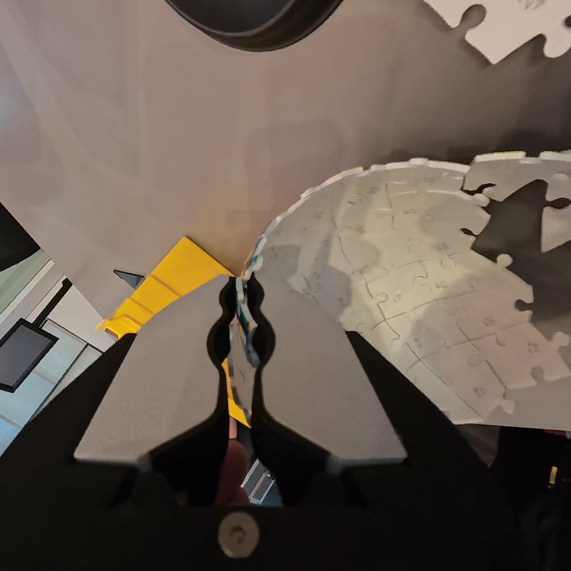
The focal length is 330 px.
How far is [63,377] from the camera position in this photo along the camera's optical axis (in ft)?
14.020

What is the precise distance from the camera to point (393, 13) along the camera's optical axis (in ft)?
0.361

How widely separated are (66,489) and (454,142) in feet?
0.506

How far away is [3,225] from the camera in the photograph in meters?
0.910

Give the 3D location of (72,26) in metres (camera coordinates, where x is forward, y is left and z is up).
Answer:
(0.162, 0.109, 0.130)

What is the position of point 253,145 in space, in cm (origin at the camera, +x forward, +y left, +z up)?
(17.6, 1.9, 7.2)

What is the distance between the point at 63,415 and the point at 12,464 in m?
0.012

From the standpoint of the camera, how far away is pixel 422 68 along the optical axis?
0.118 metres

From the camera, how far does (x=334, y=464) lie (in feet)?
0.205

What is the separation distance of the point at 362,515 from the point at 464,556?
1.6 centimetres

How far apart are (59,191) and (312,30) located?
0.358m

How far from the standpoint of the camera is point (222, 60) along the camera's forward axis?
0.144 m

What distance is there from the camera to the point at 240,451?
0.428ft

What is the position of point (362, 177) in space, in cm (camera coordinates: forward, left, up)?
(13.0, -2.6, 3.9)

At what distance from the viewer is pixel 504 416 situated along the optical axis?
0.969ft

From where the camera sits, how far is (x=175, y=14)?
0.448 ft

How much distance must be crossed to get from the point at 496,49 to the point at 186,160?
0.160m

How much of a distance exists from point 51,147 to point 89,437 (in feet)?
1.035
